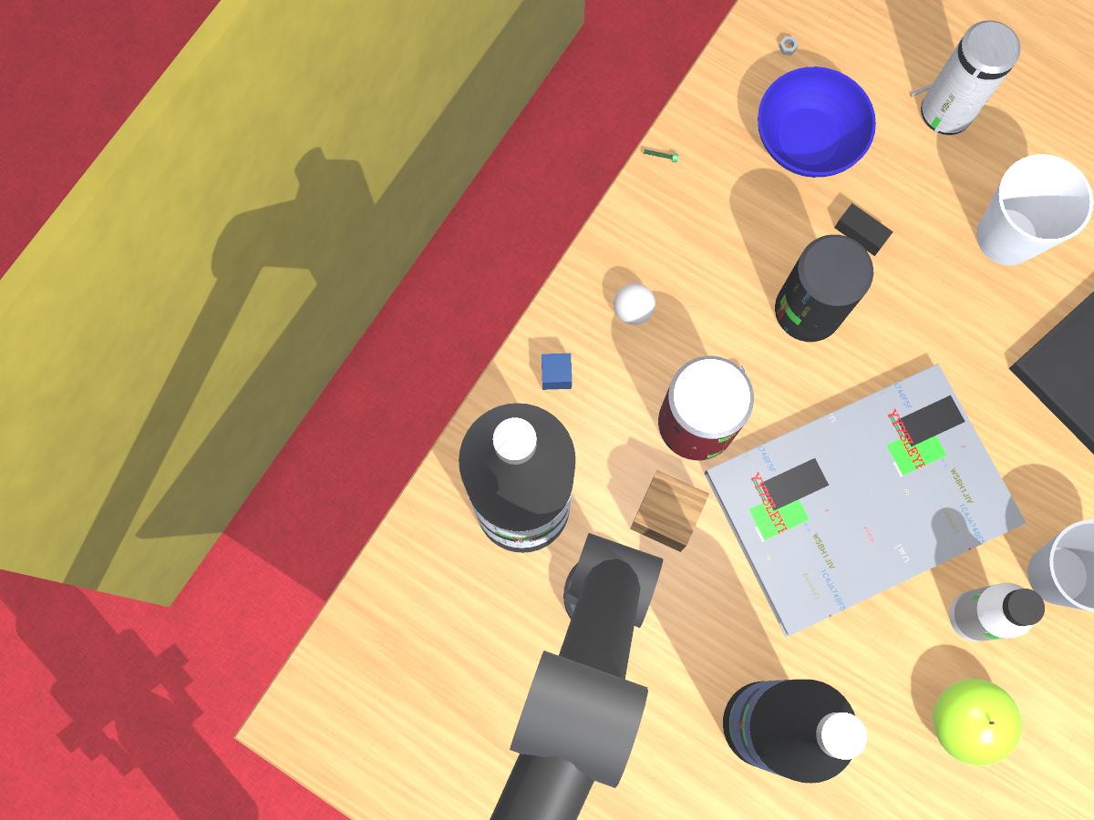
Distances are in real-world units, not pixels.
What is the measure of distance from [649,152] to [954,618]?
53.1 cm

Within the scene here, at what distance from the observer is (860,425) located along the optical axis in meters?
1.144

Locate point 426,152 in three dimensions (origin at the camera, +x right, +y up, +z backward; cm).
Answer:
(-16.4, 34.9, -165.9)

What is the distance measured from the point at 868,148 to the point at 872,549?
0.388m

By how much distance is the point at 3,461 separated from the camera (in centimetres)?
111.0

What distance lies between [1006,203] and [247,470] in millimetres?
1072

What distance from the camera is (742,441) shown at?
1.160 m

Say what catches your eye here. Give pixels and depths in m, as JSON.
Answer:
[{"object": "block", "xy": [863, 229], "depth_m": 1.185}, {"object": "nut", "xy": [788, 41], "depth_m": 1.250}]

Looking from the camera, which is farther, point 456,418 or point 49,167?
point 49,167

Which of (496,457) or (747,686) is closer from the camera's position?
(496,457)

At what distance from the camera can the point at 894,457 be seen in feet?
3.732

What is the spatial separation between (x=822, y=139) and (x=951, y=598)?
465mm

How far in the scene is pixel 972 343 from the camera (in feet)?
3.879

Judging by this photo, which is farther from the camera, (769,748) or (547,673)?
(769,748)

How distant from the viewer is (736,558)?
1.135m

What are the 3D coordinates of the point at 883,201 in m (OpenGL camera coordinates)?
(0.334, 0.207, -1.215)

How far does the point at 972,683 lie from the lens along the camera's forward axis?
1062mm

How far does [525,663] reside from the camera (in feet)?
3.654
